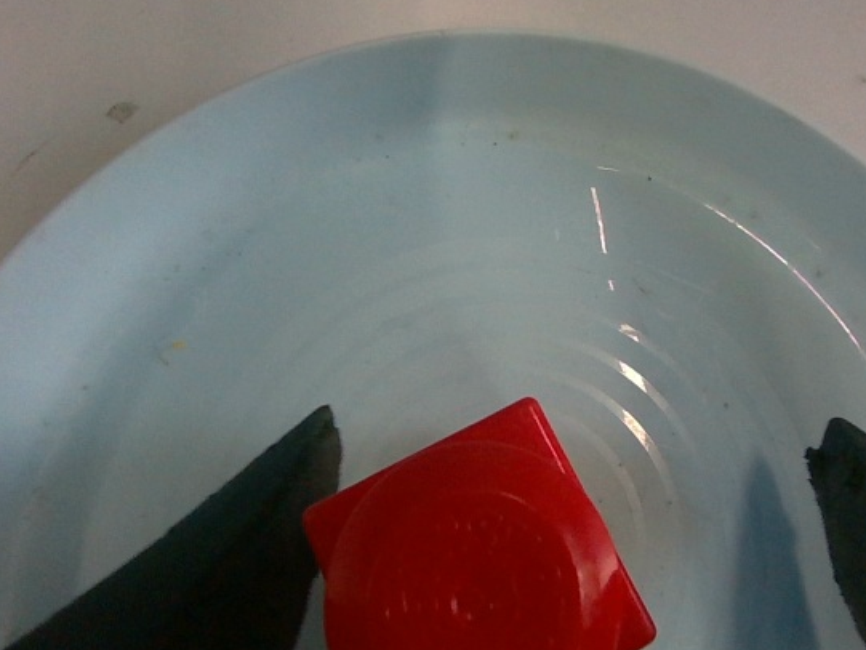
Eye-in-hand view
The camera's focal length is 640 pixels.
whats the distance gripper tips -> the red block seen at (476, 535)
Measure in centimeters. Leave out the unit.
4
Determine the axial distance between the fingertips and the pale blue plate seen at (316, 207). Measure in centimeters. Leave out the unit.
4
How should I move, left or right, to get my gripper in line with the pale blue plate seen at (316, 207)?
left
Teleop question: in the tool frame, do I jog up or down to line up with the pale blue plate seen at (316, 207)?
up
